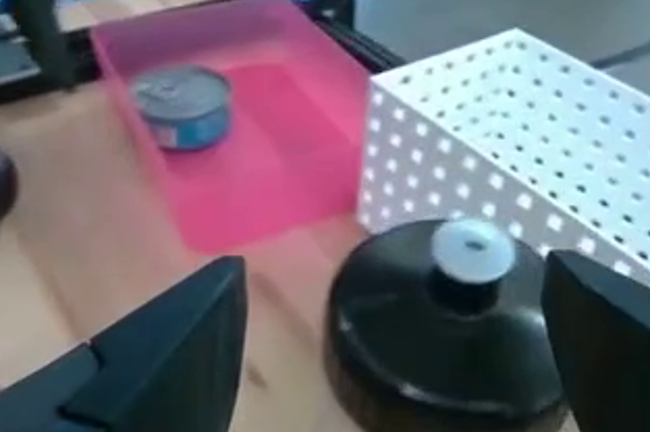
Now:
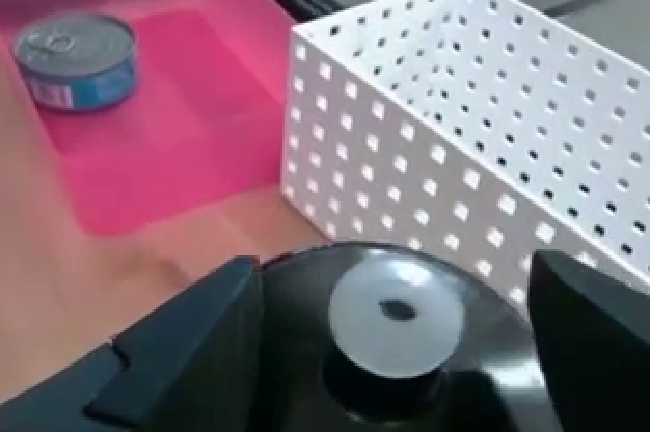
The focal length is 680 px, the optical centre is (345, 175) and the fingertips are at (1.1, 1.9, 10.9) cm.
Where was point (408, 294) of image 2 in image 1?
[481, 238]
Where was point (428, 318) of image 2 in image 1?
[493, 250]
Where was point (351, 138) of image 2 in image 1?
[421, 169]
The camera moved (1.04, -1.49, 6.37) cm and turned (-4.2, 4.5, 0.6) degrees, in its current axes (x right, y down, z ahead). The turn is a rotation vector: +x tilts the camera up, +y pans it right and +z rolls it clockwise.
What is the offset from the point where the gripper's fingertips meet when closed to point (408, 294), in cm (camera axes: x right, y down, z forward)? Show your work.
In image 1: (481, 238)
Lens distortion: small
Corrected for the turn = (481, 238) rotated by (4.2, -4.5, -0.6) degrees = (426, 186)
Shift in y = 186 - 294 = -108 px
Pixels from centre = 186 - 175 = 11 px
Depth = (focal length * move down - pixels from centre * move ahead) / shift = (680 * (-1.49) - 11 * 6.37) / (-108) = (-1013.2 - 70.07) / (-108) = -1083.27 / (-108) = 10.0 cm
Right of the camera = (x - centre x) * depth / focal length = (408 - 345) * 10.0 / 680 = 0.9 cm
Down from the camera = (y - centre y) * depth / focal length = (294 - 175) * 10.0 / 680 = 1.8 cm
Offset = (right, down, depth) - fingertips = (0.9, 1.8, 10.0) - (1.1, 1.9, 10.9) = (-0.2, -0.1, -0.9) cm
If I closed now, would that point be between the fingertips? yes
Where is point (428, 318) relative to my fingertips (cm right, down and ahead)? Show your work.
In image 1: (493, 250)
Lens distortion: small
Corrected for the turn = (493, 250) rotated by (4.2, -4.5, -0.6) degrees = (438, 198)
Shift in y = 198 - 318 = -120 px
Pixels from centre = 198 - 175 = 23 px
Depth = (focal length * move down - pixels from centre * move ahead) / shift = (680 * (-1.49) - 23 * 6.37) / (-120) = (-1013.2 - 146.51) / (-120) = -1159.71 / (-120) = 9.7 cm
Right of the camera = (x - centre x) * depth / focal length = (428 - 345) * 9.7 / 680 = 1.2 cm
Down from the camera = (y - centre y) * depth / focal length = (318 - 175) * 9.7 / 680 = 2.0 cm
Offset = (right, down, depth) - fingertips = (1.2, 2.0, 9.7) - (1.1, 1.9, 10.9) = (0.1, 0.1, -1.2) cm
If I closed now, would that point be between the fingertips? yes
